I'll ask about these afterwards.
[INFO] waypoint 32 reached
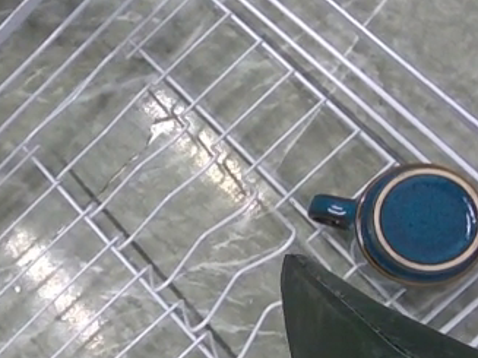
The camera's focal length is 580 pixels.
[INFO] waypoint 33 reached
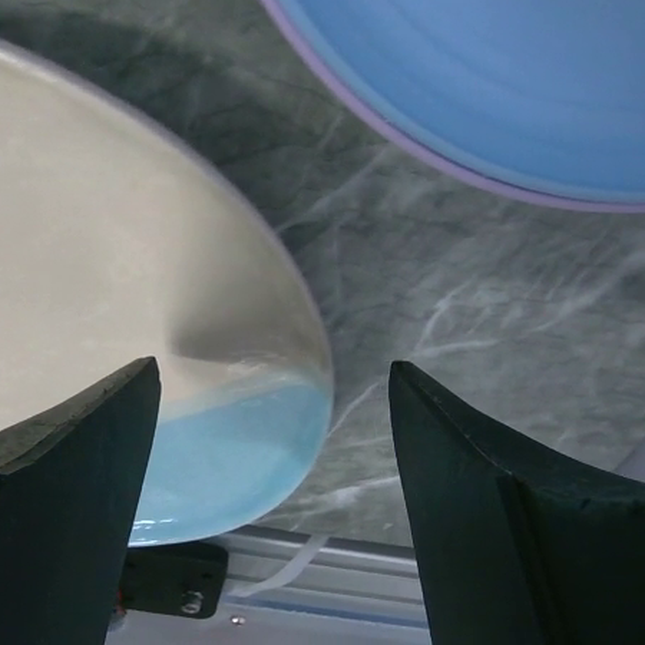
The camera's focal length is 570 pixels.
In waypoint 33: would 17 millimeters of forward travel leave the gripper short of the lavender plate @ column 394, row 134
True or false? true
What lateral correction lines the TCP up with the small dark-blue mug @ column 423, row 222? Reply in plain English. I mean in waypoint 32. The off-center distance of the small dark-blue mug @ column 423, row 222 from the gripper centerline is 134 millimeters to the right.
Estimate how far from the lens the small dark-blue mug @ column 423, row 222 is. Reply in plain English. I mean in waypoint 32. Measured from the camera, the small dark-blue mug @ column 423, row 222 is 276 millimeters away.
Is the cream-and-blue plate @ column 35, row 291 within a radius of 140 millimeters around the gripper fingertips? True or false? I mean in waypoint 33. true
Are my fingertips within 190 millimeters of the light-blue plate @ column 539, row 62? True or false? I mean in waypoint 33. true
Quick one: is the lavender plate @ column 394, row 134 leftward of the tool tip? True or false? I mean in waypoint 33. false
